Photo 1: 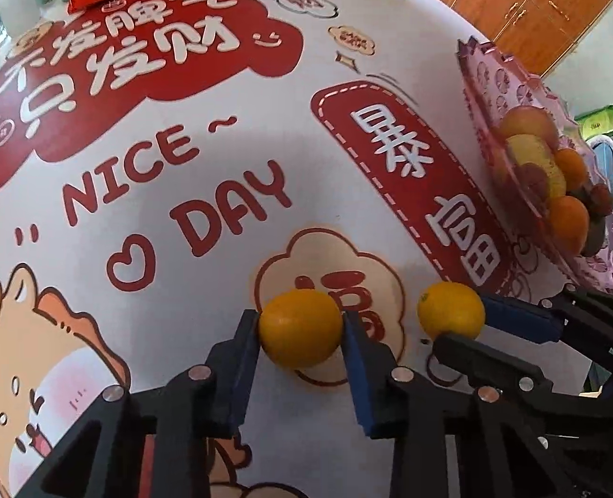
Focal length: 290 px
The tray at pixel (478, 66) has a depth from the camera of 21 centimetres.
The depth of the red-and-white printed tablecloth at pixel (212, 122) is 17 centimetres.
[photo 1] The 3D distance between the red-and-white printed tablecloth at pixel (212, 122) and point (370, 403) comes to 18 centimetres.
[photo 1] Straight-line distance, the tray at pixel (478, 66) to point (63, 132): 36 centimetres.
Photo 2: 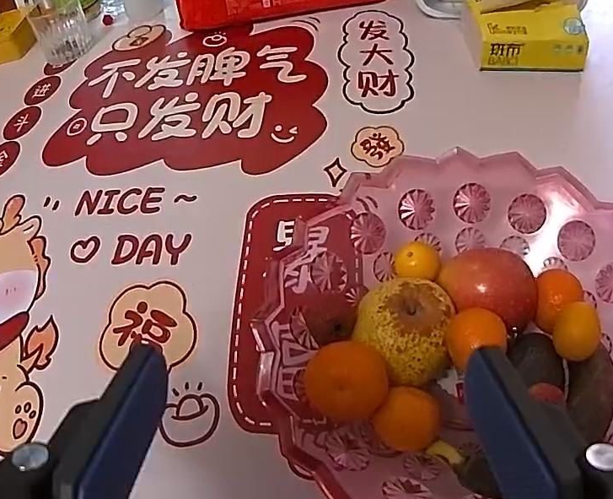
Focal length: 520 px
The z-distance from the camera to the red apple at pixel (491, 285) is 31 centimetres.
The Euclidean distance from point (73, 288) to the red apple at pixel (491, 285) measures 34 centimetres.
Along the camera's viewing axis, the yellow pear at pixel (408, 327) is 29 centimetres out.
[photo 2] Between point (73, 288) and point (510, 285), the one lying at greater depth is point (73, 288).
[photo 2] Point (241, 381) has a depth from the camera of 36 centimetres.
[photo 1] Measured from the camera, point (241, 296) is 14 centimetres away.
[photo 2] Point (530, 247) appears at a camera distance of 36 centimetres.
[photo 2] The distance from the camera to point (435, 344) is 29 centimetres.
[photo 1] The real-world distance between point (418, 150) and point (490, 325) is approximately 14 centimetres.
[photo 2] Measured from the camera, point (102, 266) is 43 centimetres away.
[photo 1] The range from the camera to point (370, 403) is 7 centimetres.
